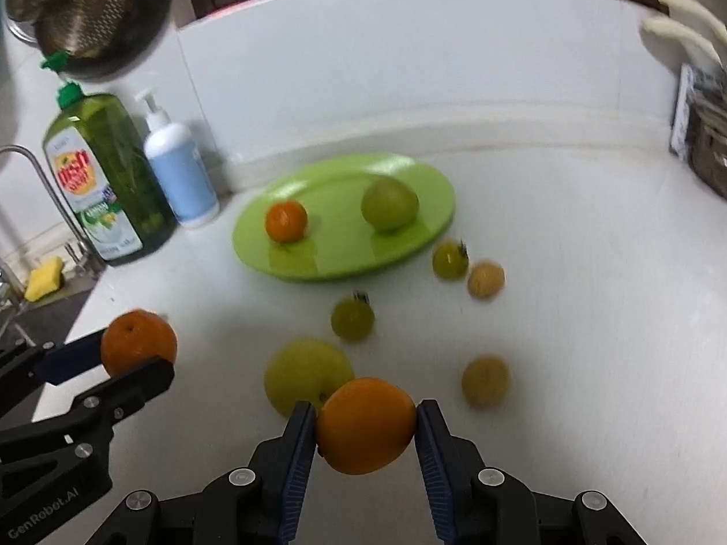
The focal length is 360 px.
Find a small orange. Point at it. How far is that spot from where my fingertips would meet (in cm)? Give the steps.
Where the fingertips would meet: at (368, 412), depth ≈ 12.9 cm
Small orange: at (364, 426), depth ≈ 10.8 cm
Forward = object depth − fingertip depth = 10.8 − 12.9 = -2.1 cm
Right of the fingertips ≈ -0.1 cm
Down from the fingertips ≈ -0.1 cm
Straight-line distance = √(forward² + right² + down²) = √((-2.1)² + (-0.1)² + (-0.1)²) = 2.1 cm
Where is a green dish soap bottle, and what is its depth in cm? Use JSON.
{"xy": [101, 171], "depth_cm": 29.3}
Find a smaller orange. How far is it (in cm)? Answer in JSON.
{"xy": [284, 220], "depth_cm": 30.7}
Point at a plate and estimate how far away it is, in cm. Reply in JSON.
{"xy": [338, 244], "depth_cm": 31.6}
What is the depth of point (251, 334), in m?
0.265
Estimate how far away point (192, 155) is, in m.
0.348
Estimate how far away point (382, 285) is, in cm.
27.7
